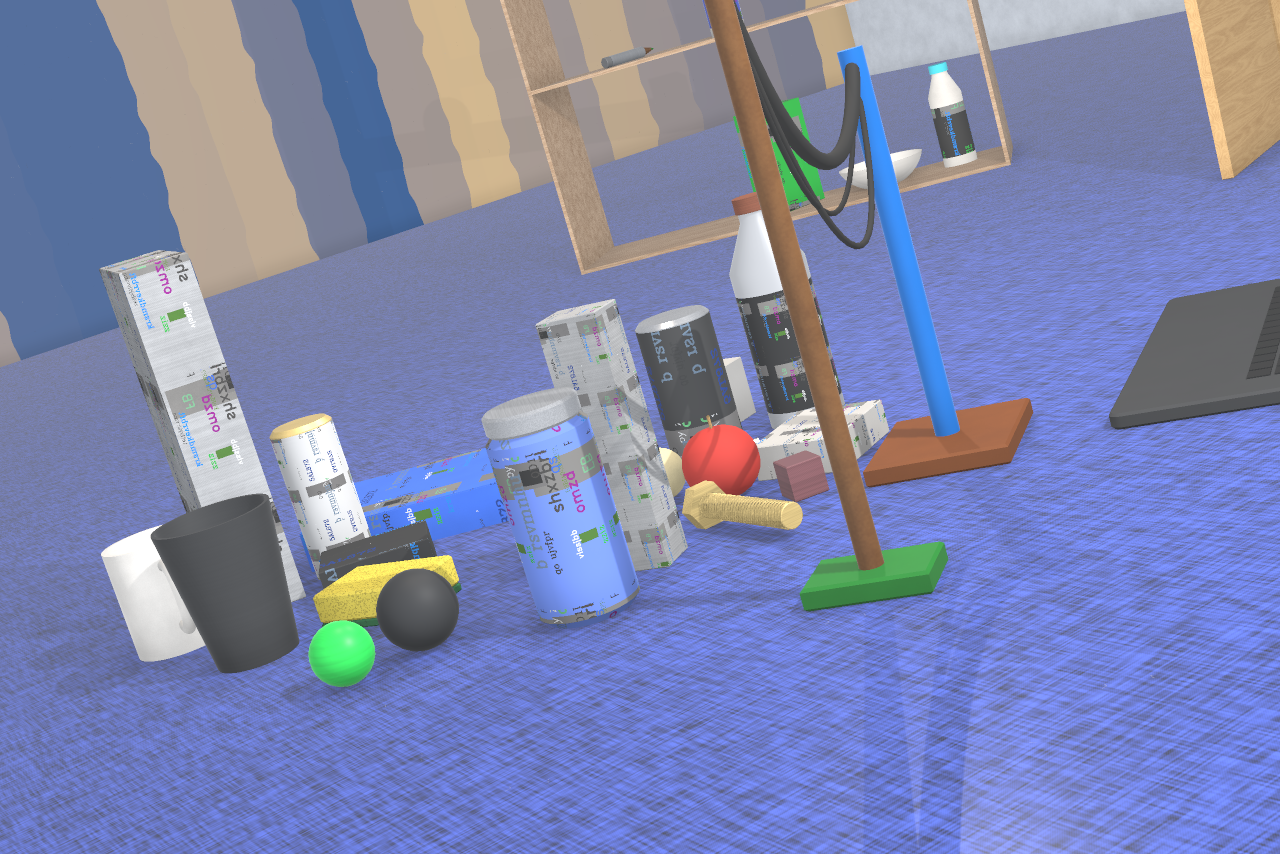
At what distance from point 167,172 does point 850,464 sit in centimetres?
396.7

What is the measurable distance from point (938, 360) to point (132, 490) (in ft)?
4.021

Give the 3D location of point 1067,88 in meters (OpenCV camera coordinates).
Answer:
(0.879, -0.696, 3.630)

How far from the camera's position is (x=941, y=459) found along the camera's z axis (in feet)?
4.147

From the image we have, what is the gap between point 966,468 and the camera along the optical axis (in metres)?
1.260

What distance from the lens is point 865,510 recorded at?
1065 mm

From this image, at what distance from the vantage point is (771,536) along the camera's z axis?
124.5cm

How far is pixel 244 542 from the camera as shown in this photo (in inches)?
50.05

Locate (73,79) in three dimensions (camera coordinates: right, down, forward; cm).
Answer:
(-146.7, -90.0, 457.3)

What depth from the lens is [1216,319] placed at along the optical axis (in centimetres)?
142.5

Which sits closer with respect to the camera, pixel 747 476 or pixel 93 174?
pixel 747 476

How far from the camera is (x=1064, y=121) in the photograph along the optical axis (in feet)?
10.172

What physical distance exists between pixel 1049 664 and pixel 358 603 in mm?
585

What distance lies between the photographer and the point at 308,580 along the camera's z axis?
1.498 m

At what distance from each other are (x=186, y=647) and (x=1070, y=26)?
420.1cm

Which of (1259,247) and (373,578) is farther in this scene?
(1259,247)

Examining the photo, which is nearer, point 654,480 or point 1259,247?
point 654,480

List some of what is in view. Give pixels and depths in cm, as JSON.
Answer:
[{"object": "jar", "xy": [560, 508], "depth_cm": 114.7}, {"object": "block", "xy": [801, 476], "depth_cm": 130.6}]
